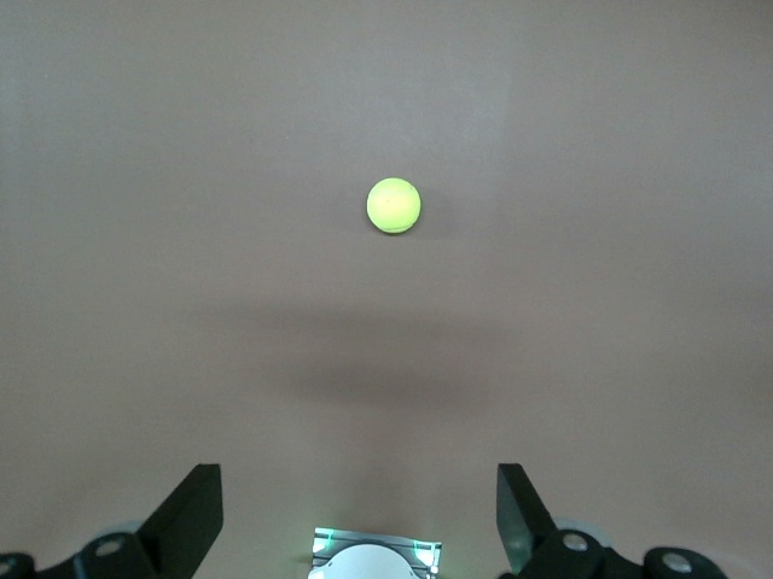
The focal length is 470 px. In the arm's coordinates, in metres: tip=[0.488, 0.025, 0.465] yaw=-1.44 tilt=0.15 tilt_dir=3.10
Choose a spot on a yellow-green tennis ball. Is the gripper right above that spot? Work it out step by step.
Yellow-green tennis ball: at (393, 199)
Spot straight below the gripper: (391, 258)
Gap right in the picture ≈ 0.005 m
Gap up in the picture ≈ 0.077 m
Picture right, in the arm's axes = (cos(yaw), sin(yaw)) = (cos(-1.44), sin(-1.44)) = (0.130, -0.991)
Picture up, in the arm's axes = (-sin(yaw), cos(yaw)) = (0.991, 0.130)
Move = gap right × picture right + gap up × picture up = 0.005 × (0.130, -0.991) + 0.077 × (0.991, 0.130) = (0.077, 0.005) m
Goal = tip + move = (0.488, 0.025) + (0.077, 0.005) = (0.565, 0.030) m
Distance to move = √(0.077² + 0.005²) = 0.077 m
Lined up (within 0.02 m)? 0.077 ≥ 0.02, so no
